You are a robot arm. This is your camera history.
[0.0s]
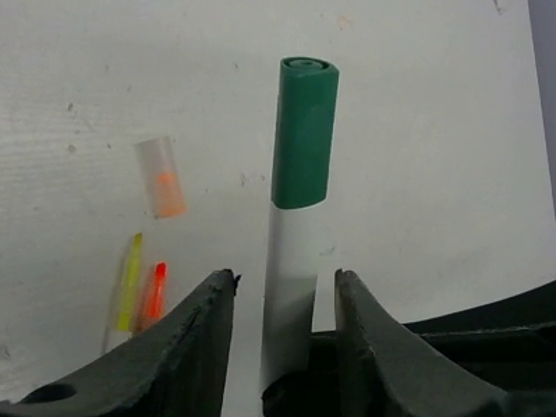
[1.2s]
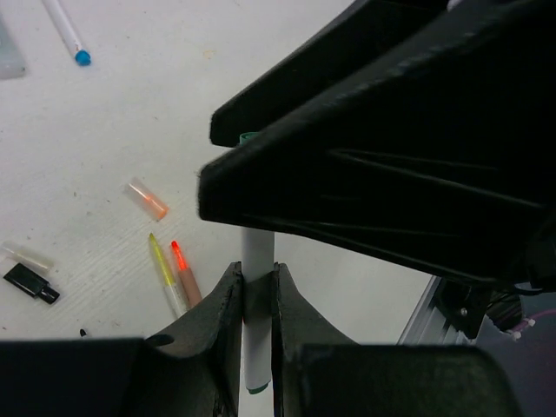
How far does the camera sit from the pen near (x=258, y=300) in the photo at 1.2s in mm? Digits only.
126
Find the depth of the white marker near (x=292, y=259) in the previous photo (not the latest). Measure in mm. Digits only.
126
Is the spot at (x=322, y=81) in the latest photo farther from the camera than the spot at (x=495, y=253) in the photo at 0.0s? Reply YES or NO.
NO
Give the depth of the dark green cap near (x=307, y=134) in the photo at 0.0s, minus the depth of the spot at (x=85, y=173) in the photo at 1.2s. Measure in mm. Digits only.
-160
